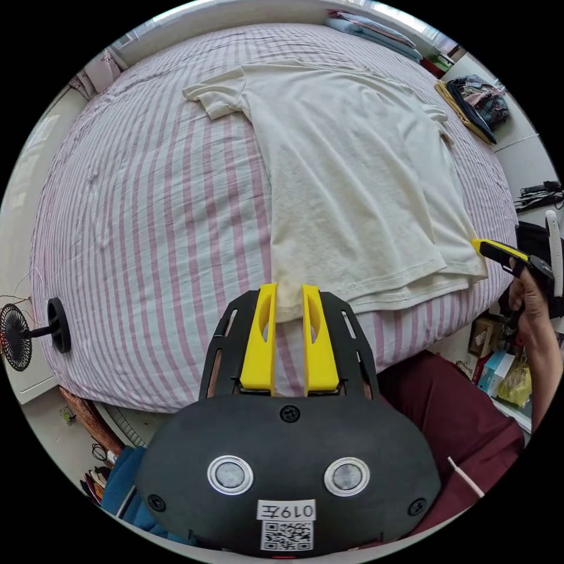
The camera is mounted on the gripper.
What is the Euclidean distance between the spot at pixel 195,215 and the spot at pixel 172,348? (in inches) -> 9.1 inches.
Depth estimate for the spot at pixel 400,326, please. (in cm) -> 25.0 centimeters.
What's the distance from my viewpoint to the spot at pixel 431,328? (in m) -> 0.252 meters.
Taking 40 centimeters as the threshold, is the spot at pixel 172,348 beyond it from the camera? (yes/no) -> No.
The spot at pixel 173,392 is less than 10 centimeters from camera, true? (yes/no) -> No.
